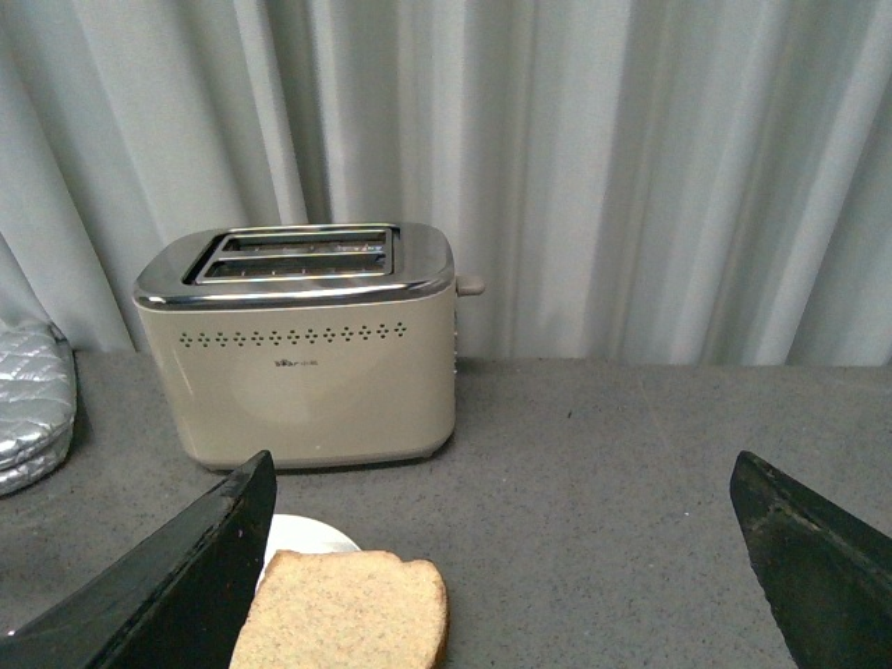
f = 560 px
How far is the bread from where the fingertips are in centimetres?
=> Close to 30.2cm.
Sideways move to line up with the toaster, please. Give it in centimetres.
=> 12.1cm to the left to line up with the toaster.
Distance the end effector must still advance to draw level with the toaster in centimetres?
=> Close to 28.9cm.
